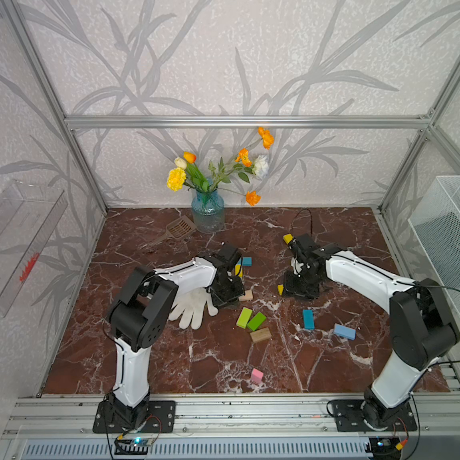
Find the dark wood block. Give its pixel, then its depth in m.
(263, 334), 0.882 m
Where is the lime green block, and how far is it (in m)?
(245, 314), 0.925 m
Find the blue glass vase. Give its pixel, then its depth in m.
(209, 219), 1.068 m
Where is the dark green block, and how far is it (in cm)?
(256, 322), 90.7 cm
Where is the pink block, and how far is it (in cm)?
(256, 375), 76.8 cm
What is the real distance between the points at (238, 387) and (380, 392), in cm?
35.2
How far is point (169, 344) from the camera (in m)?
0.876
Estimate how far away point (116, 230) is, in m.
1.156
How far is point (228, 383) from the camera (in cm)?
80.6
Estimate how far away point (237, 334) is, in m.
0.897
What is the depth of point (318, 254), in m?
0.678
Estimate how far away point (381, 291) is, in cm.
52.7
